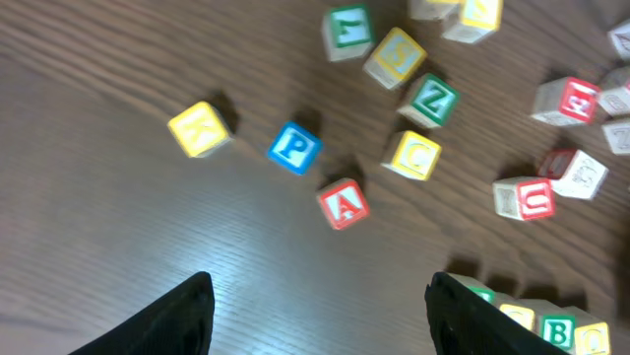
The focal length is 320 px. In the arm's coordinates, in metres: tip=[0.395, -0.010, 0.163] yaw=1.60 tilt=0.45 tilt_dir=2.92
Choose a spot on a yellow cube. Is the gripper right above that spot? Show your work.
Yellow cube: at (198, 128)
Spot straight below the gripper: (291, 213)
Offset right in the image ~ -0.068 m
Offset up in the image ~ 0.065 m
Image right, in the arm's axes = (cos(yaw), sin(yaw)) = (cos(1.60), sin(1.60)) = (-0.029, 1.000)
Image up, in the arm's axes = (-sin(yaw), cos(yaw)) = (-1.000, -0.029)
Move = offset right * image right + offset up * image up = -0.068 * (-0.029, 1.000) + 0.065 * (-1.000, -0.029) = (-0.063, -0.070) m
New position = tip + move = (0.395, -0.010) + (-0.063, -0.070) = (0.332, -0.080) m
Distance to move = sqrt((-0.063)**2 + (-0.070)**2) = 0.094 m
Lined up (within 0.02 m)? 0.094 >= 0.02, so no
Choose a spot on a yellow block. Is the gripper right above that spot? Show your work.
Yellow block: at (592, 334)
Spot straight below the gripper: (291, 213)
Offset right in the image ~ 0.250 m
Offset up in the image ~ -0.098 m
Image right, in the arm's axes = (cos(yaw), sin(yaw)) = (cos(1.60), sin(1.60)) = (-0.029, 1.000)
Image up, in the arm's axes = (-sin(yaw), cos(yaw)) = (-1.000, -0.029)
Move = offset right * image right + offset up * image up = 0.250 * (-0.029, 1.000) + (-0.098) * (-1.000, -0.029) = (0.091, 0.253) m
New position = tip + move = (0.395, -0.010) + (0.091, 0.253) = (0.486, 0.243) m
Distance to move = sqrt(0.091**2 + 0.253**2) = 0.269 m
Lined up (within 0.02 m)? 0.269 >= 0.02, so no
